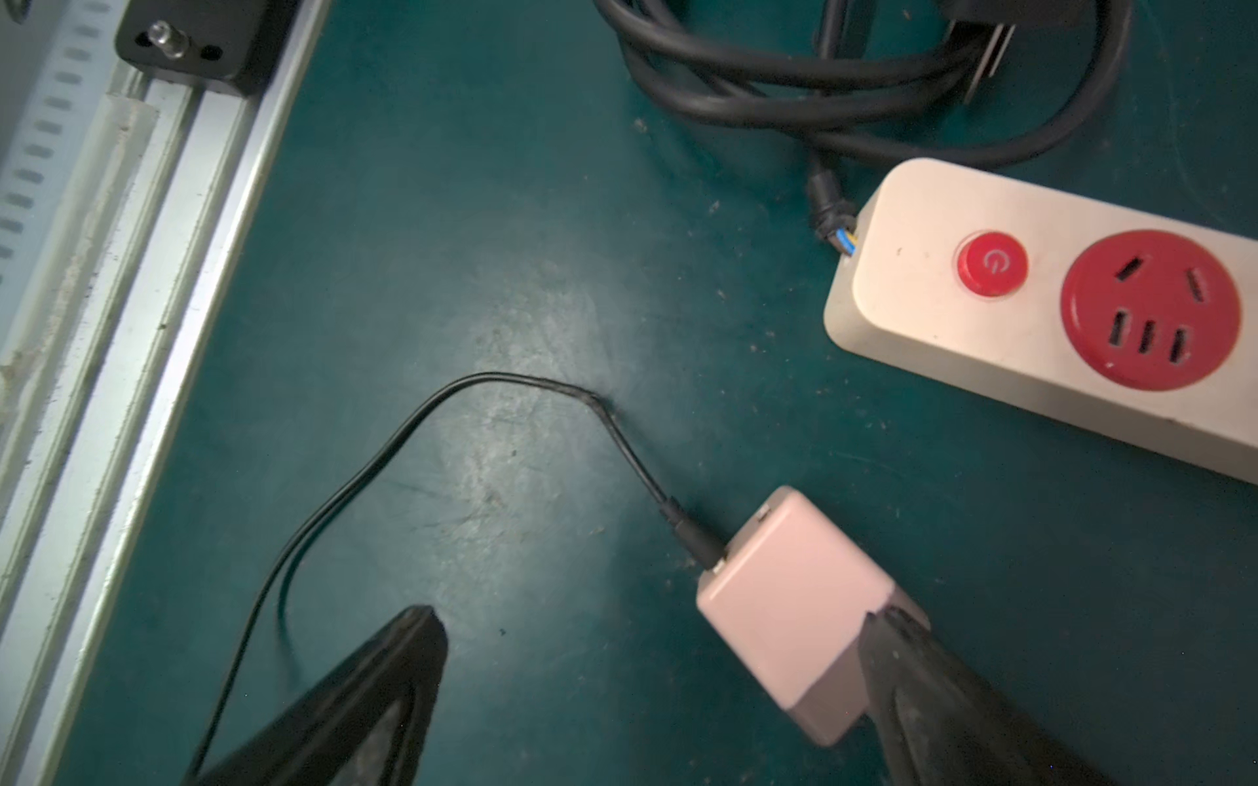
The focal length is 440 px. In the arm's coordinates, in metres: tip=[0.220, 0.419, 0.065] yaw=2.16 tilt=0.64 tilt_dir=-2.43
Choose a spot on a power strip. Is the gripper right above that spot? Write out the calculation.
Power strip: pixel (1068, 304)
Spot straight below the gripper: (655, 577)
Offset right in the image ~ 0.110 m
Offset up in the image ~ 0.073 m
Image right, in the arm's axes = (cos(yaw), sin(yaw)) = (cos(2.16), sin(2.16)) = (-0.556, 0.831)
Image up, in the arm's axes = (-sin(yaw), cos(yaw)) = (-0.831, -0.556)
Move = offset right * image right + offset up * image up = 0.110 * (-0.556, 0.831) + 0.073 * (-0.831, -0.556) = (-0.122, 0.051) m
New position = tip + move = (0.220, 0.419) + (-0.122, 0.051) = (0.098, 0.470) m
Length of the move = sqrt((-0.122)**2 + 0.051**2) = 0.132 m
Lined up (within 0.02 m)? 0.132 >= 0.02, so no
